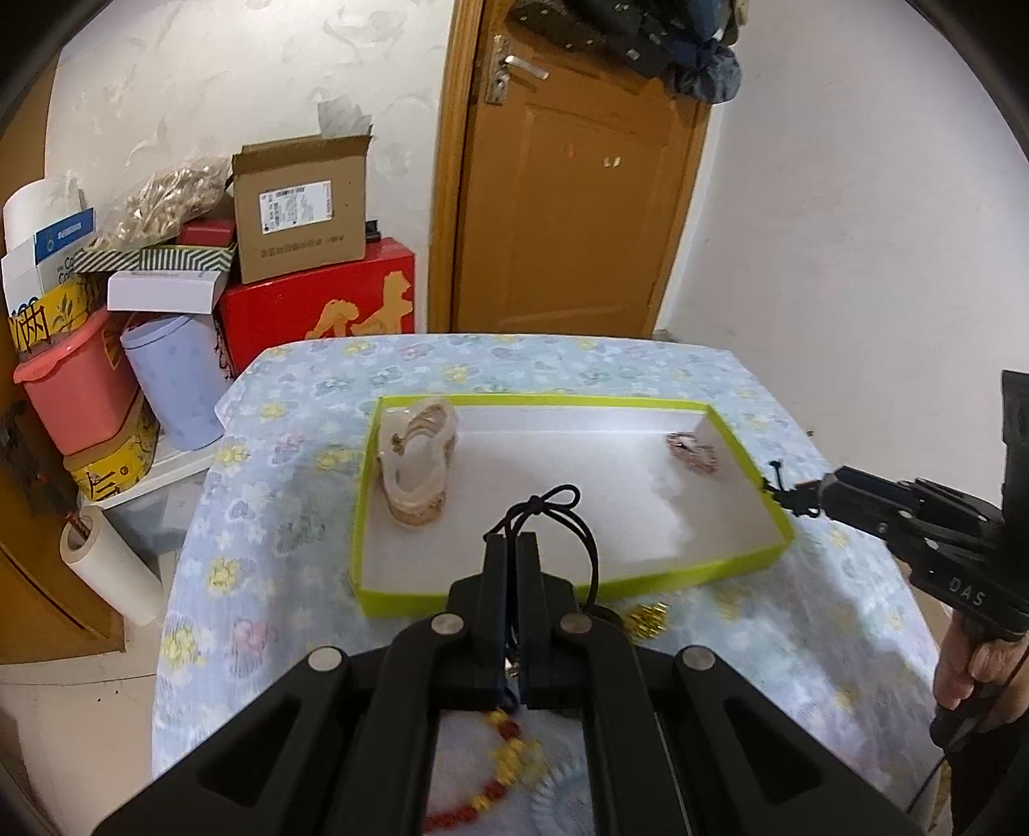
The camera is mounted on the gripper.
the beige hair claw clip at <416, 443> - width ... 1.6 inches
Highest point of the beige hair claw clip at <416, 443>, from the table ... 1.5 inches
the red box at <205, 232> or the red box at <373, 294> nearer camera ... the red box at <205, 232>
